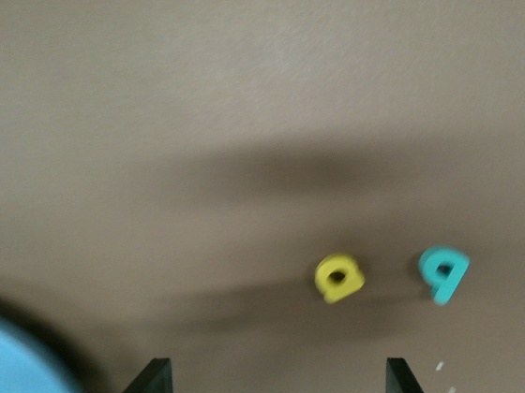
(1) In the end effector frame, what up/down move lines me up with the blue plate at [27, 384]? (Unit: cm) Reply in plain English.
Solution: Viewed through the wrist-mounted camera, the blue plate at [27, 384] is displaced vertically from the gripper's boresight by 4.2 cm down.
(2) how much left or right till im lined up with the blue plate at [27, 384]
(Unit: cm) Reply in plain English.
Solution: To line the gripper up with the blue plate at [27, 384], it needs to move 16.4 cm left.
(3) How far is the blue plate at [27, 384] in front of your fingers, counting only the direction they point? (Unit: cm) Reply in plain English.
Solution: Counting only the direction the gripper points, the blue plate at [27, 384] is ahead of the jaw tips by 6.0 cm.
